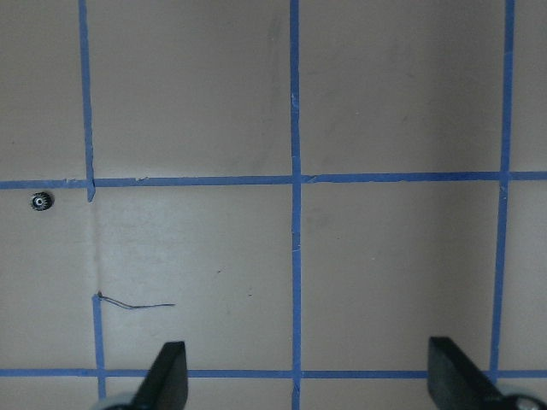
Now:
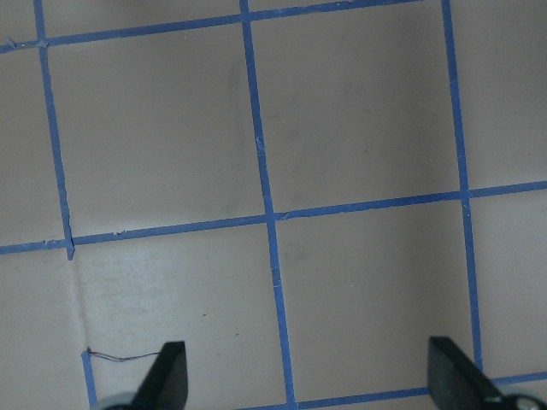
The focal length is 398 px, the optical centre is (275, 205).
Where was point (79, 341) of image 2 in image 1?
[91, 284]
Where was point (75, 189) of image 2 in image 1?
[101, 129]
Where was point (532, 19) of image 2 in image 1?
out of view
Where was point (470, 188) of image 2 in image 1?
[511, 170]
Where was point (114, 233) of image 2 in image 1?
[136, 179]
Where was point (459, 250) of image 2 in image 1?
[490, 234]
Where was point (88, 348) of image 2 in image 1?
[99, 292]
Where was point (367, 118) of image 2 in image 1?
[411, 84]
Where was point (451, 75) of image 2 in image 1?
[506, 47]
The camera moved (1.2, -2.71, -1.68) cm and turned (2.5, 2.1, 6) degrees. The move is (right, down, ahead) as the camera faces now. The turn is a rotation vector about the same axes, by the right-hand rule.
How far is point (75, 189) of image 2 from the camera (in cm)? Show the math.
In image 1: (101, 129)
Lens distortion: small
Without the rotation = (101, 129) rotated by (-2.5, -2.1, -6) degrees = (78, 165)
Parallax in y = 165 − 189 = -24 px
Pixels from centre = 165 − 205 = -40 px
Depth = (focal length × move down − pixels from centre × move ahead) ÷ parallax = (398 × (-2.71) − (-40) × (-1.68)) ÷ (-24) = (-1078.58 − 67.2) ÷ (-24) = -1145.78 ÷ (-24) = 47.7 cm
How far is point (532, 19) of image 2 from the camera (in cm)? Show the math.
In image 1: out of view, so can't triangulate
Depth by eye ≈ 46.8 cm
